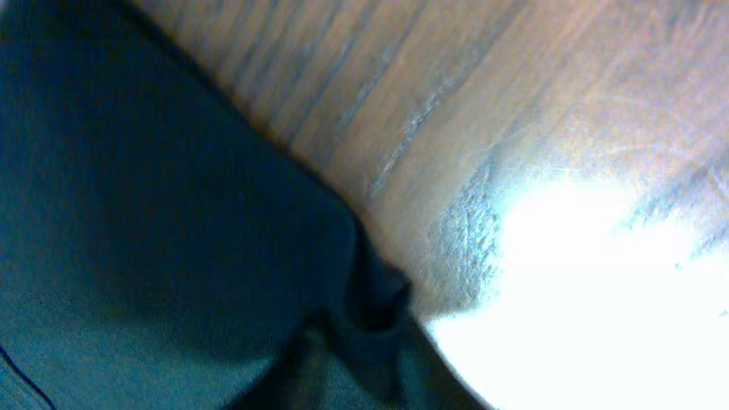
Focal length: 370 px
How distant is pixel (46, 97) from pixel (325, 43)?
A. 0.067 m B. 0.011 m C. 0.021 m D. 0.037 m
A
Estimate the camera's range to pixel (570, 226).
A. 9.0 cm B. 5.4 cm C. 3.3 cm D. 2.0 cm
A
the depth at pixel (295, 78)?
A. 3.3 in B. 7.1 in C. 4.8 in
A
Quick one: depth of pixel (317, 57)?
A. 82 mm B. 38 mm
A
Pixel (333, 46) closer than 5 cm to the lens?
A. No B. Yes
A
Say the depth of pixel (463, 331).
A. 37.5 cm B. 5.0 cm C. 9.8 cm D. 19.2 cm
C
